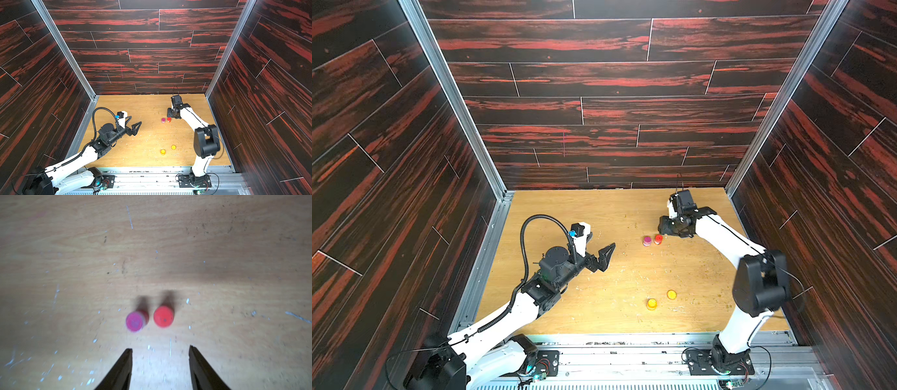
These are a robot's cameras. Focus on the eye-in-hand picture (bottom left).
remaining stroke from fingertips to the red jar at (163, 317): 74 mm
